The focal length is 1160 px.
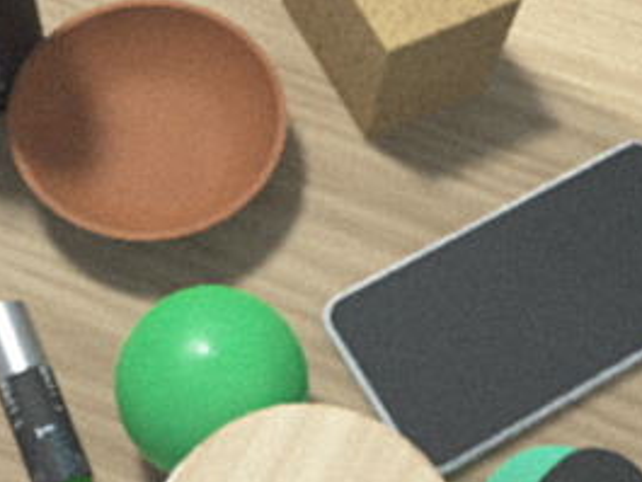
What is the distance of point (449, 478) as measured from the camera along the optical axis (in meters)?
0.427

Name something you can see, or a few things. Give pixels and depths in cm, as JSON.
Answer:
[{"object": "bowl", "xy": [146, 119], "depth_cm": 47.1}]

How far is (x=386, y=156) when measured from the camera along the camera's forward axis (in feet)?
1.571

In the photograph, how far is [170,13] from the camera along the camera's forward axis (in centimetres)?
46.5

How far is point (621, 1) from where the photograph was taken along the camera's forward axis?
20.53 inches

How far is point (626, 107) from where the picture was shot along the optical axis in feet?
1.636

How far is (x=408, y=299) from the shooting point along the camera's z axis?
44.5cm

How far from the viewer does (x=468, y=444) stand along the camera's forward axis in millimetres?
424

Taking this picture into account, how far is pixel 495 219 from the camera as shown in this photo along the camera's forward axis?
0.462 m
